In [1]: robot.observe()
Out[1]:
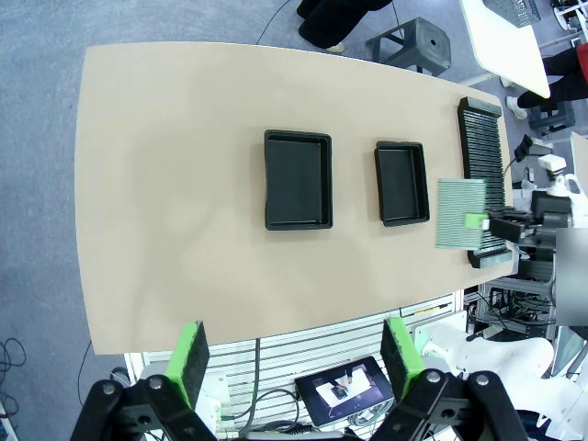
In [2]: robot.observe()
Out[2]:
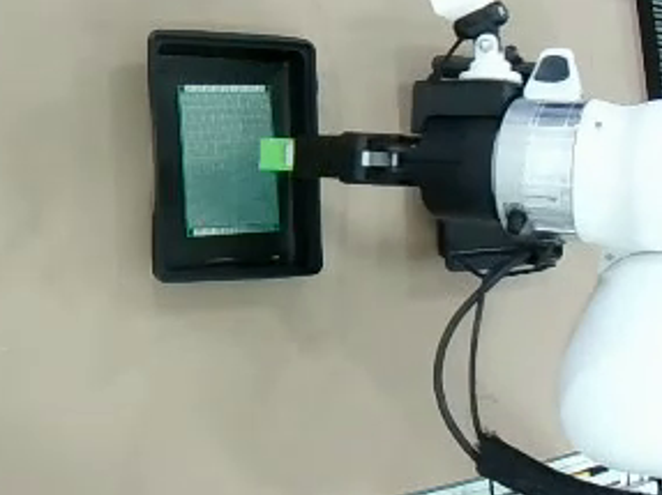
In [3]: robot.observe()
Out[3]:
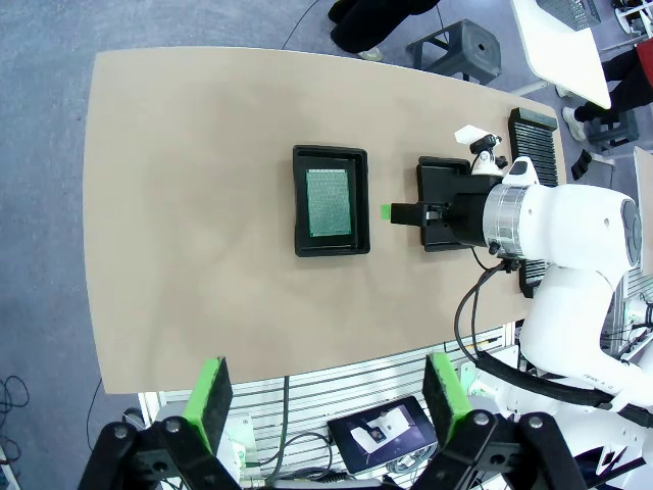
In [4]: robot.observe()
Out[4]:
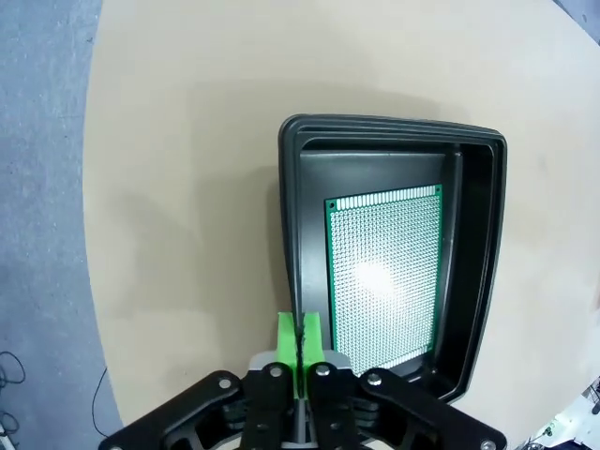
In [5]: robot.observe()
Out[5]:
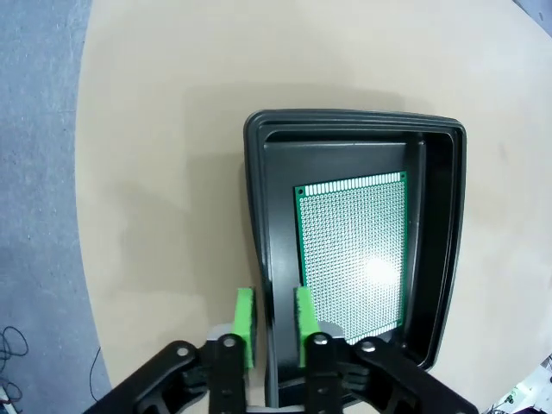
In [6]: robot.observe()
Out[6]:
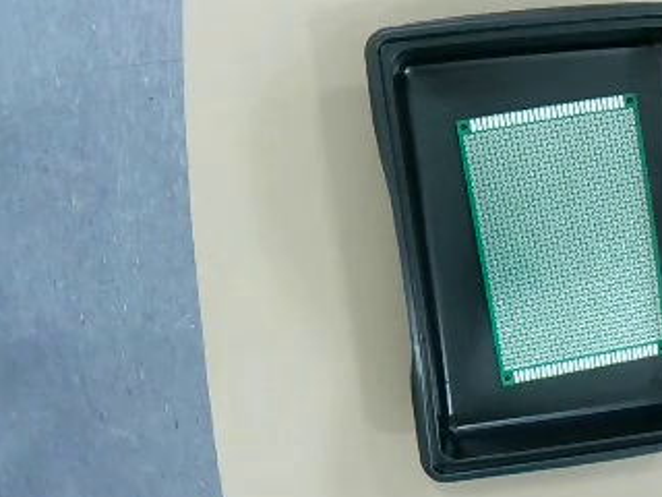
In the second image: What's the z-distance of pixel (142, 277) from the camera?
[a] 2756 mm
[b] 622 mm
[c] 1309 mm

b

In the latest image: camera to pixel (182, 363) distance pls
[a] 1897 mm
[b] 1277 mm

b

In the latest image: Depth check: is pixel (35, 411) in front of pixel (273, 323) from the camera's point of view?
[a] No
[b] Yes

a

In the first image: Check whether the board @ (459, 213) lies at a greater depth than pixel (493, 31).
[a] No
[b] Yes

a

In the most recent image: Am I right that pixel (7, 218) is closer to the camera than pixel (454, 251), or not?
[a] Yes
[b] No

b

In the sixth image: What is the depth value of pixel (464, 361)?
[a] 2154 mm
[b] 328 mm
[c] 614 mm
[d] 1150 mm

b

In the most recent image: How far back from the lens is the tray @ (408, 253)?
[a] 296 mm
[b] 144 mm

a

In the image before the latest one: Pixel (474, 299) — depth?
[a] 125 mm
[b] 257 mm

b

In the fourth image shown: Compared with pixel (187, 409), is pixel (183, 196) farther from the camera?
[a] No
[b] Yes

b

